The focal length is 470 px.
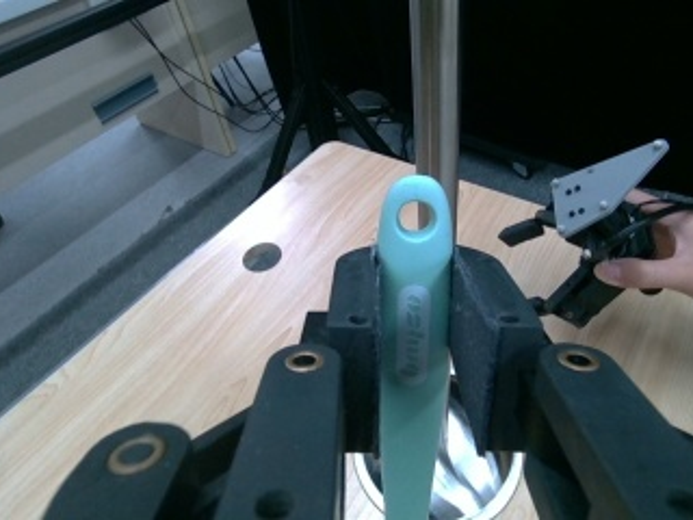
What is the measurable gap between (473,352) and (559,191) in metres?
0.335

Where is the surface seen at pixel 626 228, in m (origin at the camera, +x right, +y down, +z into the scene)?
(0.215, -0.024, 0.349)

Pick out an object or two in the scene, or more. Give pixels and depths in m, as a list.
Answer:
- spatula [412, 358]: 0.119 m

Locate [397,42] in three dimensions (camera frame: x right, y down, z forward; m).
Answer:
(0.181, -0.769, 1.649)

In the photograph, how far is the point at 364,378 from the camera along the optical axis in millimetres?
80

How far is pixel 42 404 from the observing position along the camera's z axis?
49.4 centimetres

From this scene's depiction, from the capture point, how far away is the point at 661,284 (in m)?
0.362

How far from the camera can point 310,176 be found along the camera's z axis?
697 millimetres

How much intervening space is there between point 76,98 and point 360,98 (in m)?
1.027

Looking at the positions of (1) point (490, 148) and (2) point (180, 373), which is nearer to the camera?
(2) point (180, 373)

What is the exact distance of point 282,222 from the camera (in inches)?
25.15

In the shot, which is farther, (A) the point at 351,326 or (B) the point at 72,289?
(B) the point at 72,289

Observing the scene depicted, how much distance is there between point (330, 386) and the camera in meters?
0.067

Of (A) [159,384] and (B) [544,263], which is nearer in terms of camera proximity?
(A) [159,384]

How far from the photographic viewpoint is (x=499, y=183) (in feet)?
5.347

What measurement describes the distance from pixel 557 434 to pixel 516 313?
2.2cm

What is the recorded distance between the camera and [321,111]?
1.686 m

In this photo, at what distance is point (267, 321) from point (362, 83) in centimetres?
154.9
